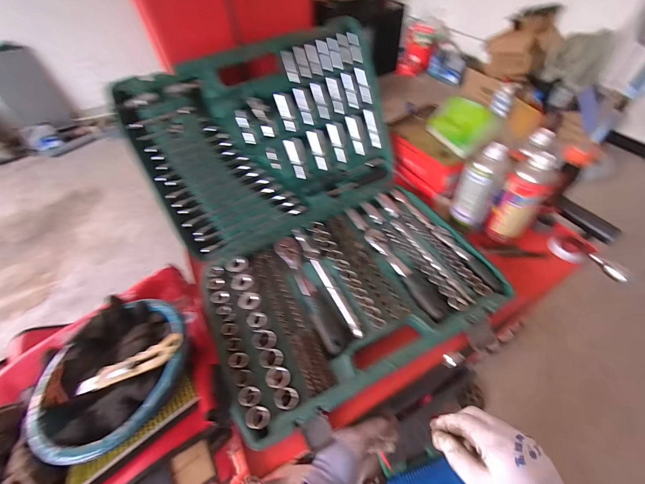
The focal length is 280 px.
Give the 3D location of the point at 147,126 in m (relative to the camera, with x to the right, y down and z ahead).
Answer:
(-0.291, -0.191, 0.468)

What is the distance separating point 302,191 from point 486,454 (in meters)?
0.49

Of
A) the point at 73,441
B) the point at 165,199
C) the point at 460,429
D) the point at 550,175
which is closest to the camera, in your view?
the point at 460,429

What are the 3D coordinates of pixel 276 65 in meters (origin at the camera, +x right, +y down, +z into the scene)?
(-0.083, -0.318, 0.509)

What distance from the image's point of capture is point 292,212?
22.70 inches

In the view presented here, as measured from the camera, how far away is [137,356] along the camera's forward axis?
389 millimetres

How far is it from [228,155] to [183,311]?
0.30m

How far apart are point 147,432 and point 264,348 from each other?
189mm

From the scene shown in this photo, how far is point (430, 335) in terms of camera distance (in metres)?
0.41

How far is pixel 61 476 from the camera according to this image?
35.9 cm

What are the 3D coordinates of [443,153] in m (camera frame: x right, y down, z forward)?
(0.249, -0.182, 0.579)

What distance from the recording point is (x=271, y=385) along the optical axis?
0.39 metres

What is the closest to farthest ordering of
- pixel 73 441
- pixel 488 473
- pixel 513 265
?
pixel 488 473, pixel 73 441, pixel 513 265

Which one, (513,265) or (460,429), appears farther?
(513,265)

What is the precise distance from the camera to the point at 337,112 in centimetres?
56.9

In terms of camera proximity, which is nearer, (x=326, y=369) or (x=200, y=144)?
(x=326, y=369)

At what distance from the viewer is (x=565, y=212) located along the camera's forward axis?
0.58 m

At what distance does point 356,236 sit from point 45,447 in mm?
519

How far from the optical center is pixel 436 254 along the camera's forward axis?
0.51m

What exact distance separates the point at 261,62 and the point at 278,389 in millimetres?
531

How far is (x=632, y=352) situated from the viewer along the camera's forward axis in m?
1.37

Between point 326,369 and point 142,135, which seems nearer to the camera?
point 326,369

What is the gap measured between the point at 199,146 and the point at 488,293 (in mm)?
545
